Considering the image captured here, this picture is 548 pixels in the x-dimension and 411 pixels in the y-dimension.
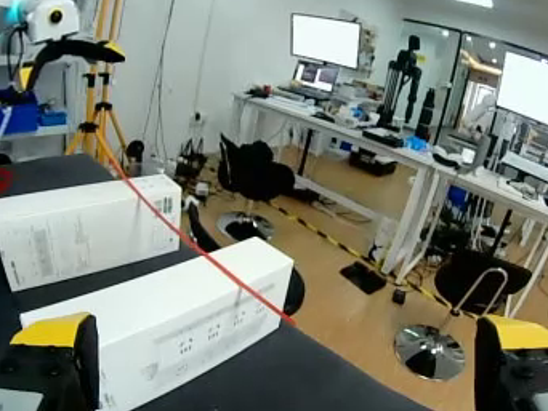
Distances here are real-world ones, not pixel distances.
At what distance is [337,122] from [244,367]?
1820 millimetres

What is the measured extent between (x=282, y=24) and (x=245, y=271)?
354.6 centimetres

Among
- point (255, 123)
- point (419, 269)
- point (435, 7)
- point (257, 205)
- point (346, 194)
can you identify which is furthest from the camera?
point (435, 7)

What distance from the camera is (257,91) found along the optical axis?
2.42m

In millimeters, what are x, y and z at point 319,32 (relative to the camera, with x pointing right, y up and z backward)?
(336, 1288, -2274)

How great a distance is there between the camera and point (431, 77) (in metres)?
5.08

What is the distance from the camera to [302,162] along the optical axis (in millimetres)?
2824

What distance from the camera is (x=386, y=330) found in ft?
4.95

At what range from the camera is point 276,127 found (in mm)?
3637

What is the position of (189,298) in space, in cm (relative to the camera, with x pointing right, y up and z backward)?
(-7.4, -8.3, -28.5)

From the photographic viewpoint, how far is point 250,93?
2425 millimetres

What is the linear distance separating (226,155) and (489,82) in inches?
195.57

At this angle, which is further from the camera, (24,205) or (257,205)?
(257,205)

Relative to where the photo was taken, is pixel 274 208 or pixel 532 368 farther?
pixel 274 208

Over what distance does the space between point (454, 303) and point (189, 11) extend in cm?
276.8

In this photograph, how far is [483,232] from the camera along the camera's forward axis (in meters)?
2.43

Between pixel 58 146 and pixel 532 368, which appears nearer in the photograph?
pixel 532 368

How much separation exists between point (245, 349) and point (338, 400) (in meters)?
0.12

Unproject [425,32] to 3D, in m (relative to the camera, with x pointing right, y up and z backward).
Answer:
(2.629, 2.967, -4.881)

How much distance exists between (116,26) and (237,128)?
4.003ft

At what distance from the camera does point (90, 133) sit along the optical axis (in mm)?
1777

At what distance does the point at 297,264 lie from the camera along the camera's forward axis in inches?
75.53

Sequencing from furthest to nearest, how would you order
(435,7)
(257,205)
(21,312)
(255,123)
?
(435,7) > (255,123) > (257,205) > (21,312)
